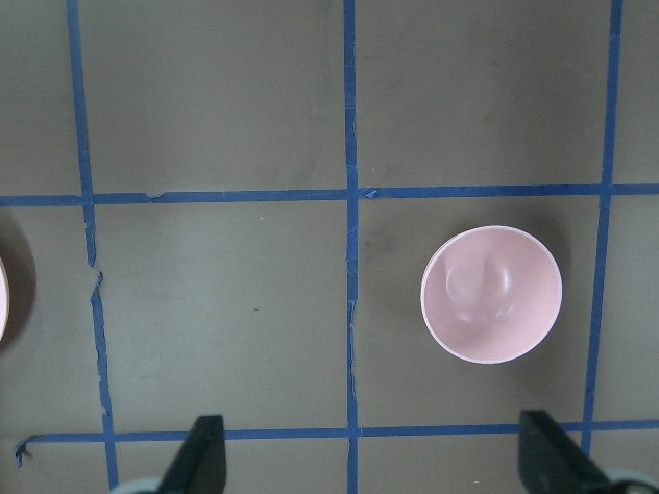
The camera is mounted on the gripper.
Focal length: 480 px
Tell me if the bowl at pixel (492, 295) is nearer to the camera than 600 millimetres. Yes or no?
yes
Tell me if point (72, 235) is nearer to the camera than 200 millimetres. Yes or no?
no
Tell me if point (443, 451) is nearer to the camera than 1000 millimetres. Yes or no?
yes
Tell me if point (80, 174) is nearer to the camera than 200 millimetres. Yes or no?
no
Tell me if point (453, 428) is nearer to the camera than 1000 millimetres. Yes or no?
yes
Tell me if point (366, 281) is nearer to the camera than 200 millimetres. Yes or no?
no
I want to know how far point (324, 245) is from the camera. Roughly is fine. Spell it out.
four hundred fifty-two millimetres
